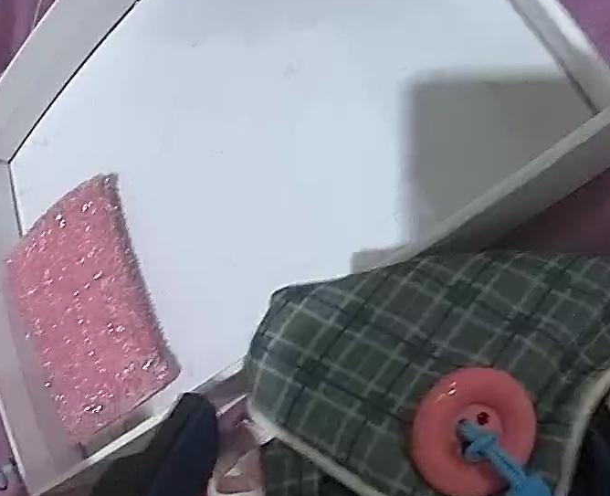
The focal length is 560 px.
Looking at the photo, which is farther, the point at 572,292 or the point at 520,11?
the point at 520,11

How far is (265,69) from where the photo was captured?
0.659 ft

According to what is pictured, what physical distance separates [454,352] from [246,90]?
0.14 metres

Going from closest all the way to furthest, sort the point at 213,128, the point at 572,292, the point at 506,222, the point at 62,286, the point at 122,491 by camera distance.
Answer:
the point at 122,491, the point at 572,292, the point at 506,222, the point at 213,128, the point at 62,286

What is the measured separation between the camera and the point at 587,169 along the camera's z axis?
0.399 feet

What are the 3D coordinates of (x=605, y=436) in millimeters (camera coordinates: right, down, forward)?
(51, 33, 84)

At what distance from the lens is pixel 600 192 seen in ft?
0.43

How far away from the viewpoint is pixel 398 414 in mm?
100

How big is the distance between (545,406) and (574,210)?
0.208 feet

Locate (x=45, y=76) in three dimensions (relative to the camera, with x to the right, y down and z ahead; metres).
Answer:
(-0.139, -0.089, 0.264)

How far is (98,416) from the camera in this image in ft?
0.73

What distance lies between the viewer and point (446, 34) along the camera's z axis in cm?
16.1

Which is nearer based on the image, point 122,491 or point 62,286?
point 122,491

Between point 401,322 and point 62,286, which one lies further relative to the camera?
point 62,286

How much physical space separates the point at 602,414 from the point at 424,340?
0.122 ft

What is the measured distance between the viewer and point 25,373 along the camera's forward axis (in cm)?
24.5

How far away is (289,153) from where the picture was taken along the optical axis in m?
0.19

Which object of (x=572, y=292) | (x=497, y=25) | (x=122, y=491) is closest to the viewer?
(x=122, y=491)

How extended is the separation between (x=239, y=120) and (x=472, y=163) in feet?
0.30

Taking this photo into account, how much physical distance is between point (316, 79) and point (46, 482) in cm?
20.8

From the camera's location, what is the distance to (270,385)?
4.40 inches

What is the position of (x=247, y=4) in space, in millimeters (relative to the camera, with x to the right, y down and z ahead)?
(-25, -97, 209)

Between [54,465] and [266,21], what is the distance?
0.702ft
